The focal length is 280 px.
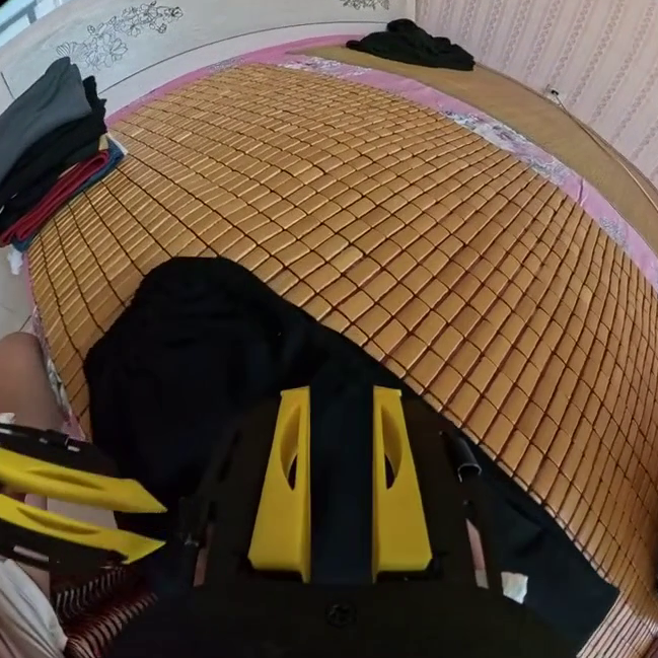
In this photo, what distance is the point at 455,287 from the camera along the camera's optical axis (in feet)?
0.99

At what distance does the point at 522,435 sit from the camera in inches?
8.77

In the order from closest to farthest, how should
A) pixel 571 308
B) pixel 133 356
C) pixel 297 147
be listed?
pixel 133 356
pixel 571 308
pixel 297 147

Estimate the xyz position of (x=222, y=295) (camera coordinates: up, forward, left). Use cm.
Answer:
(2.9, 22.7, 8.6)

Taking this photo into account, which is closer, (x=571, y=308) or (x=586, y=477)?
(x=586, y=477)

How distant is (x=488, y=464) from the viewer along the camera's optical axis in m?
0.21

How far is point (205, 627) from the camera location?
30 millimetres

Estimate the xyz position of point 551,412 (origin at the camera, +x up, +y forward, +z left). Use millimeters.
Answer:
(-76, 234, -233)

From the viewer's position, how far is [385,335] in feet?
0.88

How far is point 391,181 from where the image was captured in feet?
1.25

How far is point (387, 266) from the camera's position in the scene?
307 millimetres

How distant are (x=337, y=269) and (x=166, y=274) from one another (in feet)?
0.54

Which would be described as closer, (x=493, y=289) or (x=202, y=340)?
(x=202, y=340)

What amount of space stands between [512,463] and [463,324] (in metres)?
0.15

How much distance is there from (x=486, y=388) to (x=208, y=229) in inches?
13.98

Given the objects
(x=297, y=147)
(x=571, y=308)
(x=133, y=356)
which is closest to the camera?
(x=133, y=356)

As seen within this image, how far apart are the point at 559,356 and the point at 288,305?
30.6 cm

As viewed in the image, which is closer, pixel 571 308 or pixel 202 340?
pixel 202 340

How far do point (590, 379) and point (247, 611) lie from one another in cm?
40.0

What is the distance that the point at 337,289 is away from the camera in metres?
0.29

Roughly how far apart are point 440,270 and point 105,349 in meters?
0.34

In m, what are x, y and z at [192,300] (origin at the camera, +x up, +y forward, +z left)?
(0.026, 0.220, 0.111)

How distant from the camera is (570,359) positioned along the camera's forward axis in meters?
0.27
